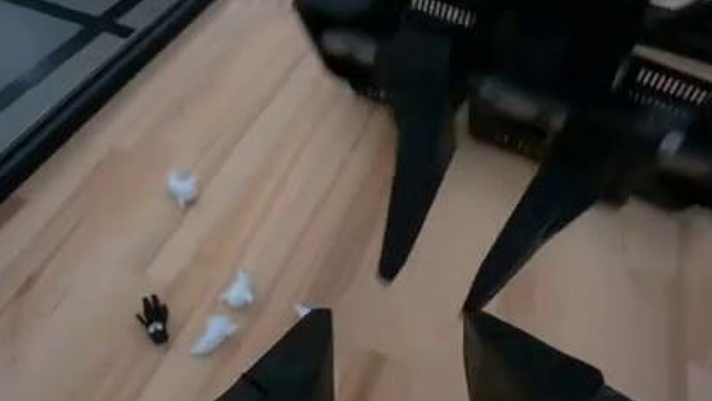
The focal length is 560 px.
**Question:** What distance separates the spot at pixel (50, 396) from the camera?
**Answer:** 0.339 meters

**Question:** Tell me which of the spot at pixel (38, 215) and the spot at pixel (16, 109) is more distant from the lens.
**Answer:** the spot at pixel (16, 109)

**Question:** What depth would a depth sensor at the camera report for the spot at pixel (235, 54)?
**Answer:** 0.589 meters

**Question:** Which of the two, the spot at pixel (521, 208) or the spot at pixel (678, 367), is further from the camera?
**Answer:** the spot at pixel (678, 367)

